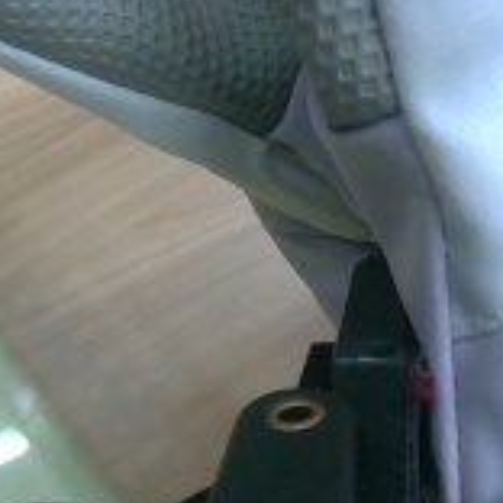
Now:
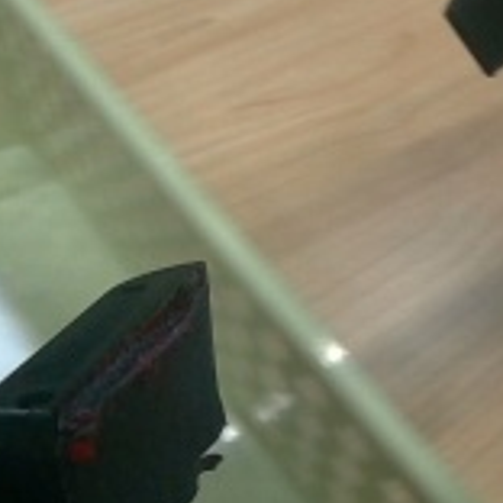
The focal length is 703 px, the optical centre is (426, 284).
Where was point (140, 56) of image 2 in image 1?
[31, 158]
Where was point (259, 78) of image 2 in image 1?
[166, 184]
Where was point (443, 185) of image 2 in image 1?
hidden
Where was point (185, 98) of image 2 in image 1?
[85, 213]
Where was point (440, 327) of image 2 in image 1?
hidden
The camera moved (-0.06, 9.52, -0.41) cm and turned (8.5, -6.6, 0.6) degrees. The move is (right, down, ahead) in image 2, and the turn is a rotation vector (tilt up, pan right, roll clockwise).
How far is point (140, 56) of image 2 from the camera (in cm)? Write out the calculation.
In image 1: (31, 158)
Lens distortion: small
Corrected for the turn = (31, 158) rotated by (-8.5, 6.6, -0.6) degrees = (136, 271)
Parallax in y = 271 - 56 = 215 px
Pixels from centre = 271 - 284 = -13 px
Depth = (focal length * move down - pixels from centre * move ahead) / parallax = (703 * 9.52 - (-13) * (-0.41)) / 215 = (6692.56 - 5.33) / 215 = 6687.23 / 215 = 31.1 cm
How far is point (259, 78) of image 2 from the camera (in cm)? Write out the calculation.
In image 1: (166, 184)
Lens distortion: small
Corrected for the turn = (166, 184) rotated by (-8.5, 6.6, -0.6) degrees = (256, 293)
Parallax in y = 293 - 78 = 215 px
Pixels from centre = 293 - 284 = 9 px
Depth = (focal length * move down - pixels from centre * move ahead) / parallax = (703 * 9.52 - 9 * (-0.41)) / 215 = (6692.56 - (-3.69)) / 215 = 6696.25 / 215 = 31.1 cm
